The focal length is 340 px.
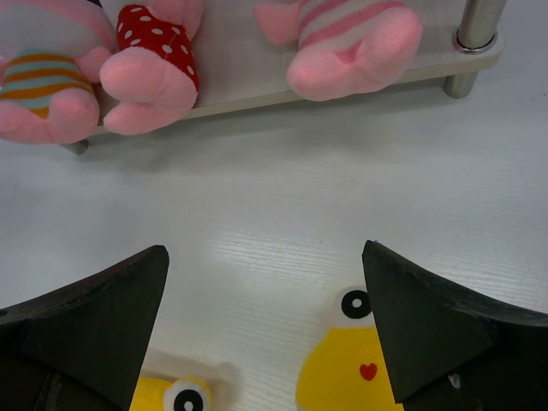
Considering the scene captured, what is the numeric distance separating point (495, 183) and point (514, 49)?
13.5cm

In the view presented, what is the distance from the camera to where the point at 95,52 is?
34.0cm

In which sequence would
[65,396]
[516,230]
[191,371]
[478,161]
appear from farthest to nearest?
[191,371], [478,161], [516,230], [65,396]

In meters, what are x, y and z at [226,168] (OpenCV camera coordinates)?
(-0.052, -0.041, 0.375)

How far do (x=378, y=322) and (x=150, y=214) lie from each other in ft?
1.05

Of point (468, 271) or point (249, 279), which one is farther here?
point (249, 279)

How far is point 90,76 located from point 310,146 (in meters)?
0.24

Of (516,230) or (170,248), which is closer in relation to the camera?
(516,230)

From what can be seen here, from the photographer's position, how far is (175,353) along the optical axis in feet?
1.09

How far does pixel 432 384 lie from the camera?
8.4cm

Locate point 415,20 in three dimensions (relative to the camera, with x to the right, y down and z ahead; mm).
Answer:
(84, -111, 201)

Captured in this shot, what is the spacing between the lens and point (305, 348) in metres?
0.30

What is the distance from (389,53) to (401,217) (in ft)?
0.49

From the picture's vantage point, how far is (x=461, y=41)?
0.850 feet

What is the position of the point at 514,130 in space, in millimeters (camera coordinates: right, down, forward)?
(210, -66, 294)

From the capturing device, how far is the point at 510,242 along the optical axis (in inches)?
10.65

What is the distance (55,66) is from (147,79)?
13.4 cm

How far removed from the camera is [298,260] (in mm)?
321

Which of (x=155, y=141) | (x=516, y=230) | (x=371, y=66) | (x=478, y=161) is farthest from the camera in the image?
(x=155, y=141)

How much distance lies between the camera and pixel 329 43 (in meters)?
0.23

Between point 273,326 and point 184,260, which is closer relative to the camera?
point 273,326

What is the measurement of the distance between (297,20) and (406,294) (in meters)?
0.24

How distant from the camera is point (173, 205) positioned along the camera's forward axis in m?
0.38
